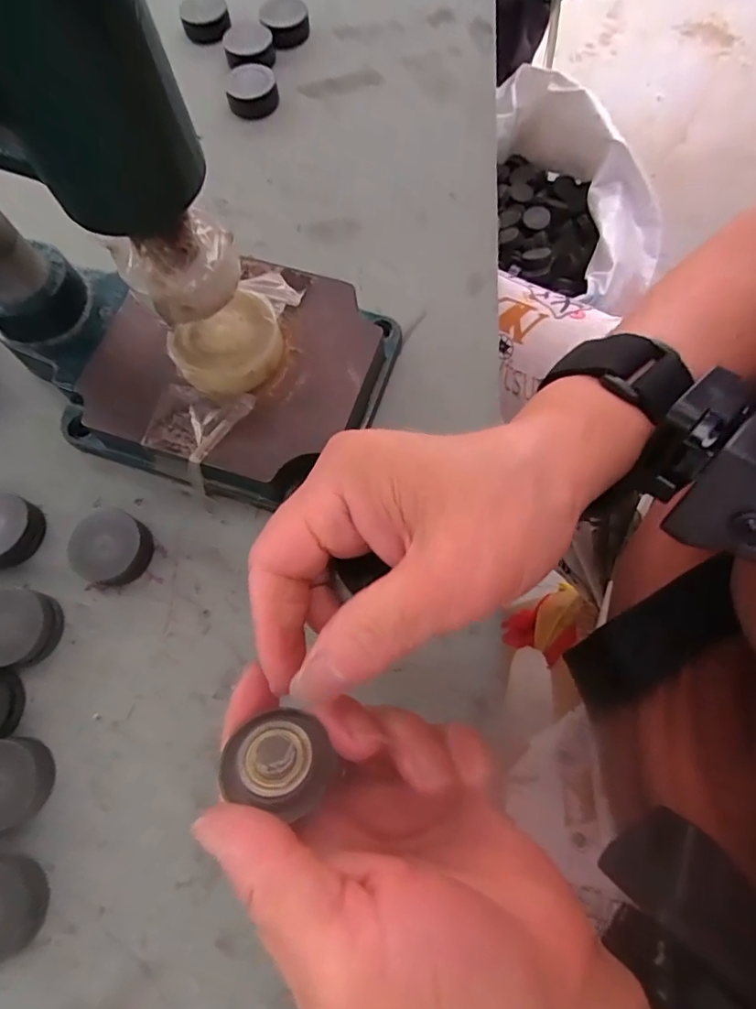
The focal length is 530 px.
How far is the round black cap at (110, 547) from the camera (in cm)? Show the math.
Opposite edges: (67, 547), (154, 547)
True size ≈ 4.0 cm
Size in pixels = 154 - 67 = 87 px
Distance = focal length * true size / size in pixels = 530 * 4.0 / 87 = 24.4 cm
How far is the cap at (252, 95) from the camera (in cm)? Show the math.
Opposite edges: (252, 63), (252, 120)
True size ≈ 3.7 cm
Size in pixels = 120 - 63 = 57 px
Distance = focal length * true size / size in pixels = 530 * 3.7 / 57 = 34.4 cm
